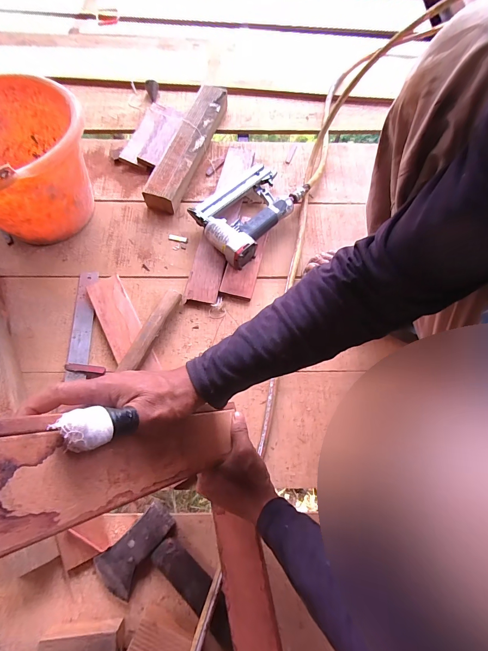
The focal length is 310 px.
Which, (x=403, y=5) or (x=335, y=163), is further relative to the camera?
(x=403, y=5)

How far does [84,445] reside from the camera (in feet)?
0.69

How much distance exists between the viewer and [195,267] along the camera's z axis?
0.62 m

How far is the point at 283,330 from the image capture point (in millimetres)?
315

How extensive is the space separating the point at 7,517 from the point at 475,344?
0.992 ft

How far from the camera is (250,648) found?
1.256 feet

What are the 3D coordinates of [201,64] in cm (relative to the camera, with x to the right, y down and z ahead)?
(-14.2, -86.7, 101.6)

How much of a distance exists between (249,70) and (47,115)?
2.622ft

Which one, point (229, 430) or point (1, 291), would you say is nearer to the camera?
point (229, 430)

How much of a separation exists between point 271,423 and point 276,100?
84.0 centimetres

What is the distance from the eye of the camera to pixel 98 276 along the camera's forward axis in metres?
0.62

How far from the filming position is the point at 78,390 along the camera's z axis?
0.860 feet

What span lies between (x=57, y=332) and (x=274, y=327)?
18.40 inches

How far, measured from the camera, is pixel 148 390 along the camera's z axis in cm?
27.0

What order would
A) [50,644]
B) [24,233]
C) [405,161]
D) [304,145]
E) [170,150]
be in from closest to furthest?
1. [405,161]
2. [50,644]
3. [24,233]
4. [170,150]
5. [304,145]

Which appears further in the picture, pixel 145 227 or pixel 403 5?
pixel 403 5

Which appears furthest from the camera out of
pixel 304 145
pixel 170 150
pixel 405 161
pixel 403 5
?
pixel 403 5

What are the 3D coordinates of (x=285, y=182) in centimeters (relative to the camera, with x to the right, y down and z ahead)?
(9.9, -34.0, 73.0)

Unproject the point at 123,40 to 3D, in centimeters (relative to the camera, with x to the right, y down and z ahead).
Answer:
(-35.7, -84.5, 90.9)

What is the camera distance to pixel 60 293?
61.1 centimetres

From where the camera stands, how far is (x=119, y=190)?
0.71 metres

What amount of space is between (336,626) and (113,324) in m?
0.52

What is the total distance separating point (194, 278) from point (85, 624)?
54.9cm
